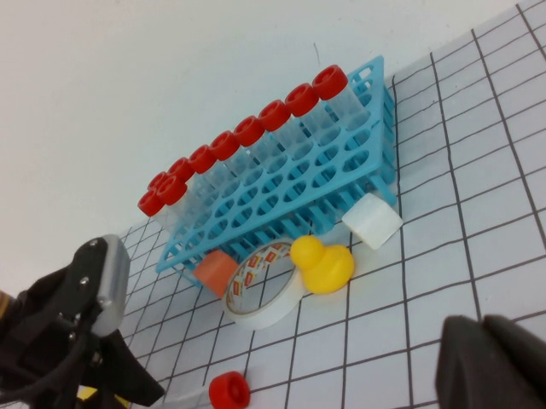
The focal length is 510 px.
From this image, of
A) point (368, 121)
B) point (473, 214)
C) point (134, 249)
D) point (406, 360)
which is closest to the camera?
point (406, 360)

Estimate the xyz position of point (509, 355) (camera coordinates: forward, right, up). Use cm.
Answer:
(9.3, 4.4, -2.6)

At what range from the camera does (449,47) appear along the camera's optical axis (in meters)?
0.55

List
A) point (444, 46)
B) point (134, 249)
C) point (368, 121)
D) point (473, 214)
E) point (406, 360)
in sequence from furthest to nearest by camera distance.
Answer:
point (134, 249) → point (444, 46) → point (368, 121) → point (473, 214) → point (406, 360)

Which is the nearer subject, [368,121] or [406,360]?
[406,360]

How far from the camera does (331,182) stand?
1.366 ft

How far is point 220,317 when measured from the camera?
466 mm

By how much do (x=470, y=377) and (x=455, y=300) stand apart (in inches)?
9.88

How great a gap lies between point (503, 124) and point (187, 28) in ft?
1.17

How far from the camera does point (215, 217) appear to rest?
51.0 centimetres

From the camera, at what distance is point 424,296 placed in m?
0.34

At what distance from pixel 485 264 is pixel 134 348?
1.152 ft

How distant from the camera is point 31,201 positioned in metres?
0.79

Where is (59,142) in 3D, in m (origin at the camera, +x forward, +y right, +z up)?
(0.713, -0.285, 0.095)

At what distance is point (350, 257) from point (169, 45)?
0.36m

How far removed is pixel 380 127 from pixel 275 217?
0.383ft

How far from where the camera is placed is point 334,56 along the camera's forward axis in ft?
1.92

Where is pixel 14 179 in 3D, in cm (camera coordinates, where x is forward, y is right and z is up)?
(76.6, -37.2, 4.8)

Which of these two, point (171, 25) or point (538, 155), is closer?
point (538, 155)

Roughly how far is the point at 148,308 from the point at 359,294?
274 mm

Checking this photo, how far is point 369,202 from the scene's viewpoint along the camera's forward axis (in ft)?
1.31

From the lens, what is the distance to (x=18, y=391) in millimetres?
298

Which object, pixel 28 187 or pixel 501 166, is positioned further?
pixel 28 187
